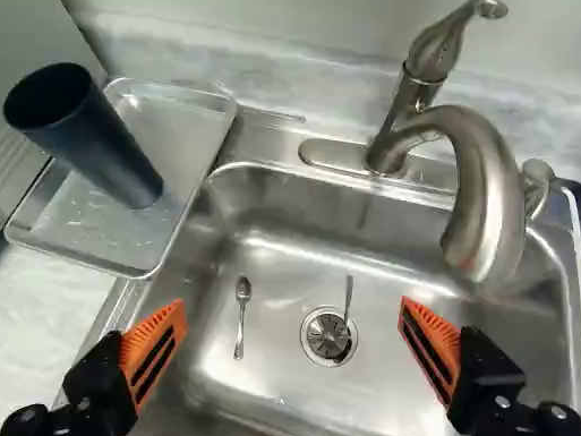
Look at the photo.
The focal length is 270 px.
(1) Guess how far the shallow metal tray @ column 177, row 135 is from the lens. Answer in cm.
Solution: 46.5
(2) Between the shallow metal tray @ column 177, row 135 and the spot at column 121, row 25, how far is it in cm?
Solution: 17.9
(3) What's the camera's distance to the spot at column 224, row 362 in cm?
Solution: 47.9
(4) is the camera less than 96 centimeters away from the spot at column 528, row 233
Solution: Yes
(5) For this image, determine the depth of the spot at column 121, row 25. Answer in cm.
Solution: 44.2
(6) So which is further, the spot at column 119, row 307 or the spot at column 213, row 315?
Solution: spot at column 213, row 315
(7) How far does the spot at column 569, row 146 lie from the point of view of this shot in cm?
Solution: 40.0
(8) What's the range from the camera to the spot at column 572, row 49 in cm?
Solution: 32.8
